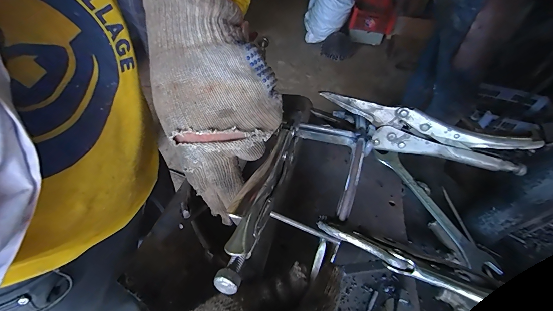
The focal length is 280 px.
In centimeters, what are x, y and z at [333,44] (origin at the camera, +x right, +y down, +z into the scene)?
(43.1, -83.5, 212.2)

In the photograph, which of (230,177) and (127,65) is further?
(127,65)

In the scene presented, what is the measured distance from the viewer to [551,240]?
1.311ft

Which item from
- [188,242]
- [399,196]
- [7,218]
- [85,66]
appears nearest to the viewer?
[7,218]

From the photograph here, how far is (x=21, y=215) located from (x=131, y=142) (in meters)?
0.12

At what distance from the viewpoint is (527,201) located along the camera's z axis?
0.30 metres

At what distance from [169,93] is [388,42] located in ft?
7.93

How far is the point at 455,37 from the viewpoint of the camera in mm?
1049

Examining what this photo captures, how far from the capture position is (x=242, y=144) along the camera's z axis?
0.678 feet

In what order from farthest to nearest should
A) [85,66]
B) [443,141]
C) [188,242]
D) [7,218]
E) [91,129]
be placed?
[188,242] > [443,141] > [91,129] > [85,66] > [7,218]

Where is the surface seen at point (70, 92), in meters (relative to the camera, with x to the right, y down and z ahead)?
(-0.163, -0.050, 0.223)

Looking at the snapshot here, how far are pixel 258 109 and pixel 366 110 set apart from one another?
12.8cm

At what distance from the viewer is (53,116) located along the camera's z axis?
0.22 m

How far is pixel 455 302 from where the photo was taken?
0.30 m

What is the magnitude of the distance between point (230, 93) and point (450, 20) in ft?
3.87

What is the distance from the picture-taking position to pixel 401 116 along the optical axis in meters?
0.27

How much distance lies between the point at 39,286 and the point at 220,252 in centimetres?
23.0

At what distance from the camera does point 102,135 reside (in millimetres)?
253

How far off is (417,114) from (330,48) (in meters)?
2.00

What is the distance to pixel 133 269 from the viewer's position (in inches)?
10.78

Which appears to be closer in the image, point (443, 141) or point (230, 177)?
point (230, 177)

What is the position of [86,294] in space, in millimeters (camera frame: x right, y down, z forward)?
(-268, 196, 398)

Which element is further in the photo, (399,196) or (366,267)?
(399,196)
